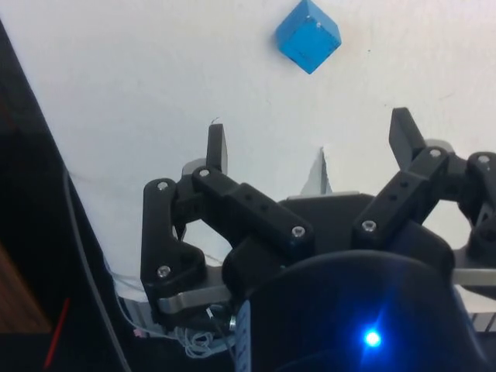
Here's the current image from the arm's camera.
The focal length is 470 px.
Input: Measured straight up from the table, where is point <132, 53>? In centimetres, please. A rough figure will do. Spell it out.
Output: Zero centimetres.
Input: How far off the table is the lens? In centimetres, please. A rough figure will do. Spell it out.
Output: Fifty-three centimetres.
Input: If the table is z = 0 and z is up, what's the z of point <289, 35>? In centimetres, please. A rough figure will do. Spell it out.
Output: Five centimetres.
